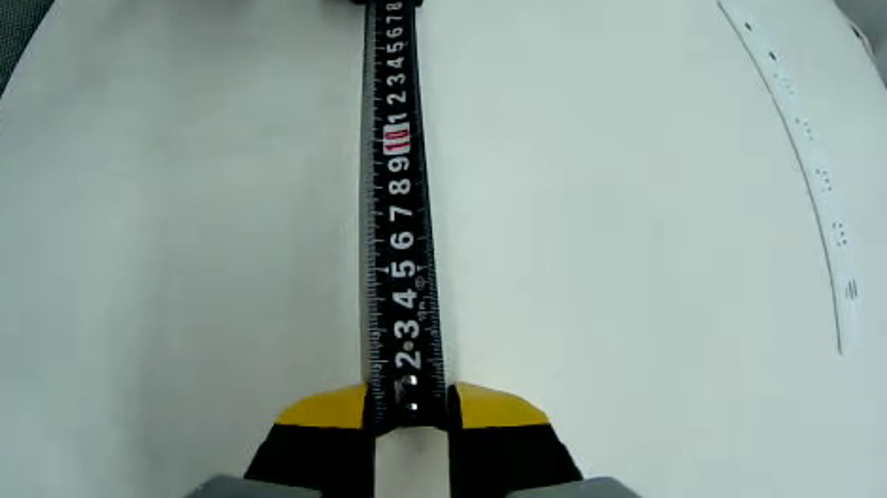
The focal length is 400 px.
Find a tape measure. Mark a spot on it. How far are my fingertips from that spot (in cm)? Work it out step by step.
Where the fingertips would meet: pixel (428, 380), depth ≈ 12.5 cm
Tape measure: pixel (406, 383), depth ≈ 11.1 cm
Ahead = object depth - fingertip depth = 11.1 - 12.5 = -1.4 cm
Right of the fingertips ≈ -0.7 cm
Down from the fingertips ≈ -0.6 cm
Straight-line distance = √(ahead² + right² + down²) = √((-1.4)² + (-0.7)² + (-0.6)²) = 1.7 cm
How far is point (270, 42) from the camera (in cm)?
18.4
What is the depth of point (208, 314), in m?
0.133
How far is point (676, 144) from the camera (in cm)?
17.9
